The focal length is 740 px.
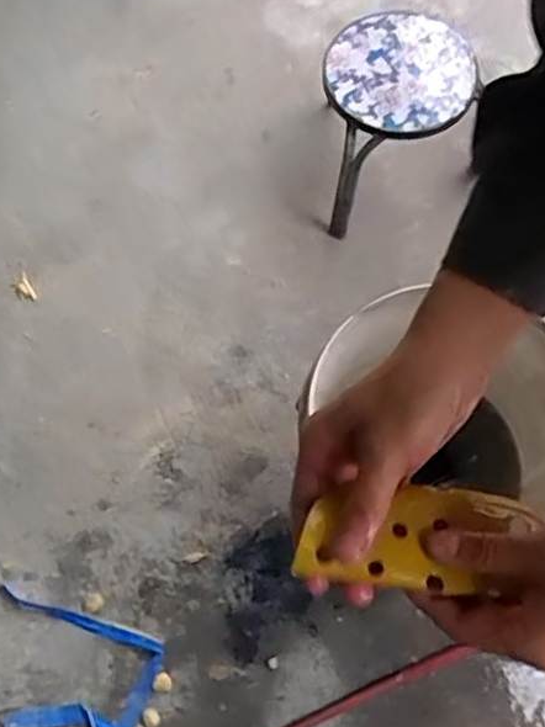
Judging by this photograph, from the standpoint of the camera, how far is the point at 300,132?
4.217 feet

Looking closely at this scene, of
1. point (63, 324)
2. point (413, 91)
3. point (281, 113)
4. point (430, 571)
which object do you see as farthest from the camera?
point (281, 113)

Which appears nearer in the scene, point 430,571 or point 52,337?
point 430,571

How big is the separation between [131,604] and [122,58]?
3.038 feet

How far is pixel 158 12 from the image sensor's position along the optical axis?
1380 mm

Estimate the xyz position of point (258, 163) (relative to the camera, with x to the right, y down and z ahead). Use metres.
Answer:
(-0.024, -0.340, 1.273)

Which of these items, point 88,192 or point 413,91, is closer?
point 413,91

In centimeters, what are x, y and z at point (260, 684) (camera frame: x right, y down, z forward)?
(-1.6, 42.9, 97.1)

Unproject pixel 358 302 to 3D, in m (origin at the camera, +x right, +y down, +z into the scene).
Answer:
(0.134, -0.095, 1.155)

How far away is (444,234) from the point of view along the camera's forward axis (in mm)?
1192

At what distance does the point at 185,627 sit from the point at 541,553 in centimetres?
74.7

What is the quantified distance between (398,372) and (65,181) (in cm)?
98.3

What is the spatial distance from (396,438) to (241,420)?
0.759 metres

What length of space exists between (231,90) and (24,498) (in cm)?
76.7

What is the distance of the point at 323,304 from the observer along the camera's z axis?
116.4 centimetres

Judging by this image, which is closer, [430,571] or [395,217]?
[430,571]

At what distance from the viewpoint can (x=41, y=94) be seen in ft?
4.194

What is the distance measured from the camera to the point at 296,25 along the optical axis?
1339 mm

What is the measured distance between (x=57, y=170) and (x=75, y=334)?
0.922ft

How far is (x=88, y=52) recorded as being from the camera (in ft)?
4.338

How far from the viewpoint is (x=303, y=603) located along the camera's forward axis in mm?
1009

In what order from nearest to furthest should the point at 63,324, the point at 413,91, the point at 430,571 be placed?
the point at 430,571 < the point at 413,91 < the point at 63,324

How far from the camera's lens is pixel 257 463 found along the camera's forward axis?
1.081 meters
